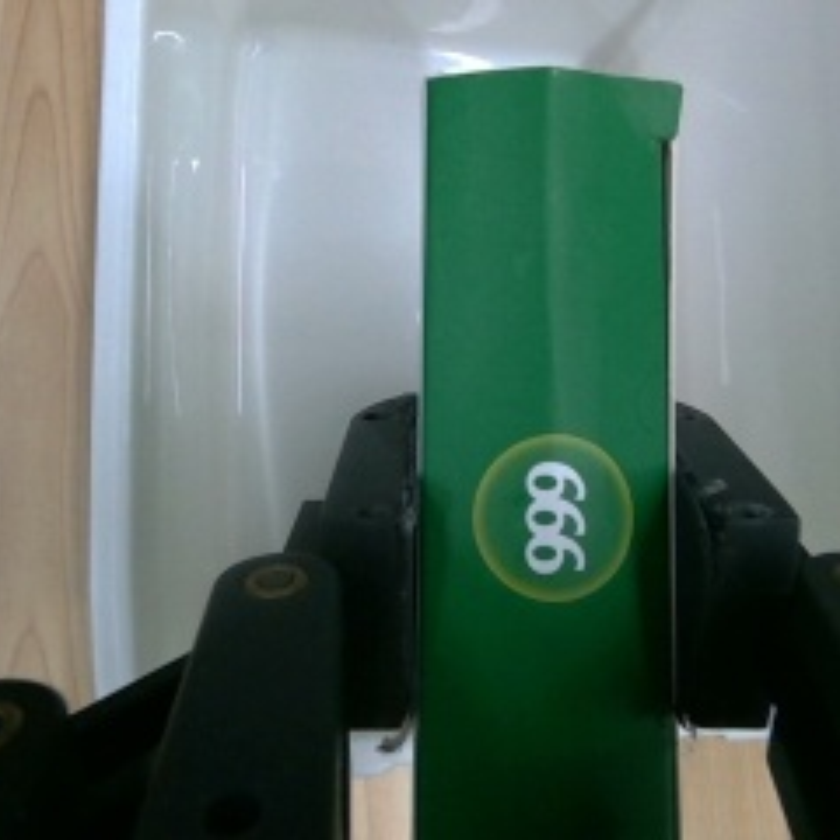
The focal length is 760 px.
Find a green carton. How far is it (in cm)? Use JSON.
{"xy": [544, 761], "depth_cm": 8.2}
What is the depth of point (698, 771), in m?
0.29
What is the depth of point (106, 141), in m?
0.15
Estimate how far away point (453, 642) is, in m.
0.08
